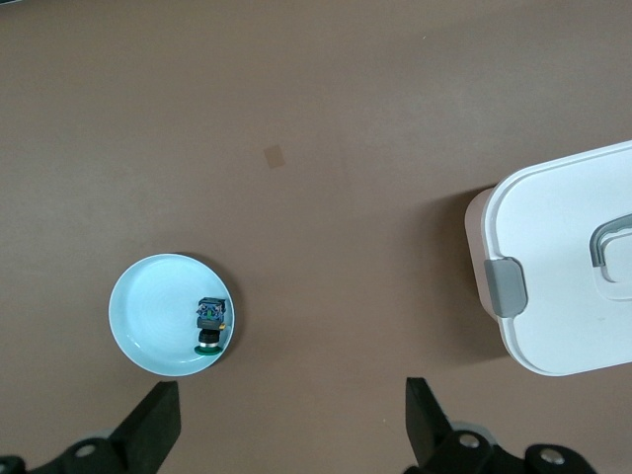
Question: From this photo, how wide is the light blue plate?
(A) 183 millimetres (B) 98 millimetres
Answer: A

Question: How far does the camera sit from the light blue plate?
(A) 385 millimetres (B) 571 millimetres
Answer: B

